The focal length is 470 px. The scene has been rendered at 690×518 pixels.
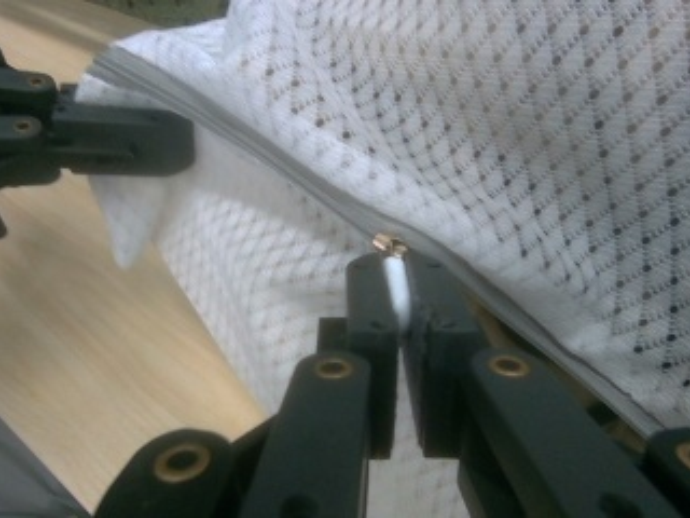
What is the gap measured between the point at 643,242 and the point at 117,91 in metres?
0.155

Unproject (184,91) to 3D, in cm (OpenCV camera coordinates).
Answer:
(-4.7, -4.9, 13.8)

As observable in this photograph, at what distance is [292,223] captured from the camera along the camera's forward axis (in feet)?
0.483

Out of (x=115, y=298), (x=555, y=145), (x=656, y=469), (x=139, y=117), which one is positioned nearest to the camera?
(x=656, y=469)

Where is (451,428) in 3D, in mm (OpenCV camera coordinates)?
(17, 27, 74)

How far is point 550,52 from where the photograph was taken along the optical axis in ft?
0.357

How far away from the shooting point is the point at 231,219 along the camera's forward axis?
0.159 meters

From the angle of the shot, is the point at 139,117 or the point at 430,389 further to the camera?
the point at 139,117

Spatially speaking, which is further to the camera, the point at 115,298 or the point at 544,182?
the point at 115,298

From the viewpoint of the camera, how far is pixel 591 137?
0.110 meters

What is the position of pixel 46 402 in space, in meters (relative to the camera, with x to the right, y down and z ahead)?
(-0.138, 0.066, 0.215)

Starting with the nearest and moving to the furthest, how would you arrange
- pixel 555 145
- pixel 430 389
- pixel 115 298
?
pixel 430 389 → pixel 555 145 → pixel 115 298

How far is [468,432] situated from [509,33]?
94mm

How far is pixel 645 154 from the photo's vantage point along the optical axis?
0.345 ft

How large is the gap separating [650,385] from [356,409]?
0.101 meters

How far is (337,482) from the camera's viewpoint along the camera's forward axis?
0.049 meters

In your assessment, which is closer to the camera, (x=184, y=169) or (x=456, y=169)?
(x=456, y=169)

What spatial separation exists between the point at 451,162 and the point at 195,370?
140 mm

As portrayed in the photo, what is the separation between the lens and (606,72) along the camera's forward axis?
10.4 centimetres

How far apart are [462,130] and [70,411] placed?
0.205 meters

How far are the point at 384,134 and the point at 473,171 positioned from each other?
2.8cm

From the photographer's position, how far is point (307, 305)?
13.6cm

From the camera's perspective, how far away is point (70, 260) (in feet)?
0.798
